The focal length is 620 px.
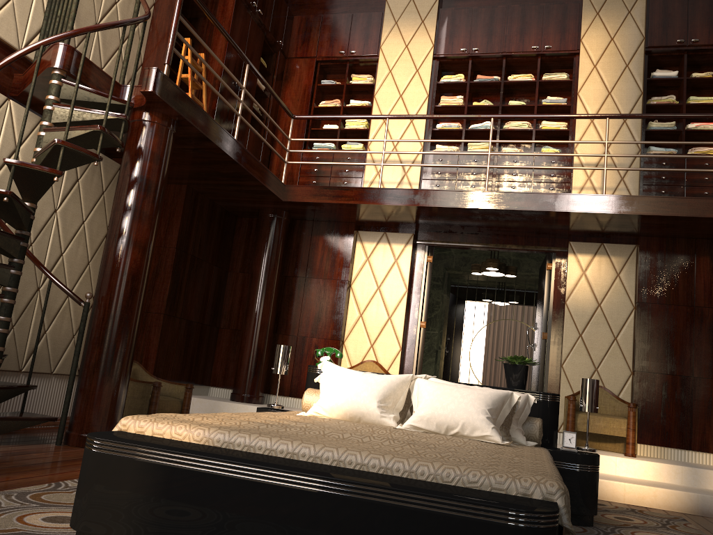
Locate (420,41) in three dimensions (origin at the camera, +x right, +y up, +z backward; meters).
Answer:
(0.69, 2.46, -6.72)

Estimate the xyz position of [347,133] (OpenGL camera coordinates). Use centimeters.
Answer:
(-11, 152, -698)

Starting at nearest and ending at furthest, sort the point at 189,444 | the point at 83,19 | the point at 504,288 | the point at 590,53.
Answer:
the point at 189,444, the point at 83,19, the point at 590,53, the point at 504,288

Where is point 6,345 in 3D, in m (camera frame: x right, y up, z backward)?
(-2.37, -0.53, -4.19)

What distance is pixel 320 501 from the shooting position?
63.3 inches

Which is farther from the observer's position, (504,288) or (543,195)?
(504,288)

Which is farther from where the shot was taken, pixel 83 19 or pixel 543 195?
pixel 543 195

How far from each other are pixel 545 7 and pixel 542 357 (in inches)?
144

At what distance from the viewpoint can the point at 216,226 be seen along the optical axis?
20.7 ft

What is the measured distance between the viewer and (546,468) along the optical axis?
6.70 ft

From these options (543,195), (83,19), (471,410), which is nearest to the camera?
(471,410)

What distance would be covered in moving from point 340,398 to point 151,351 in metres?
2.96

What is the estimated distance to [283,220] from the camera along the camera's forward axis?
6250 mm

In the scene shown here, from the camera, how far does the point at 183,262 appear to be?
5.77 meters

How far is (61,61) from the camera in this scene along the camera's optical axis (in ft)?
12.1

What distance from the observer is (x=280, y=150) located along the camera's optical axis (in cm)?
695

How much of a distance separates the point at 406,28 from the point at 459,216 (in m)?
2.45

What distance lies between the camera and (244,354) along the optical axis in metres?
5.97

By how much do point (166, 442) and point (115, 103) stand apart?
271 cm

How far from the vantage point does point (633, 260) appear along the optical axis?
5.67 meters

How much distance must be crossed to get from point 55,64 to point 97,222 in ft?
5.14

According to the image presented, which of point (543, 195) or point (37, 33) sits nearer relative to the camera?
point (37, 33)

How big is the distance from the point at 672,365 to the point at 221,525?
4.79 meters
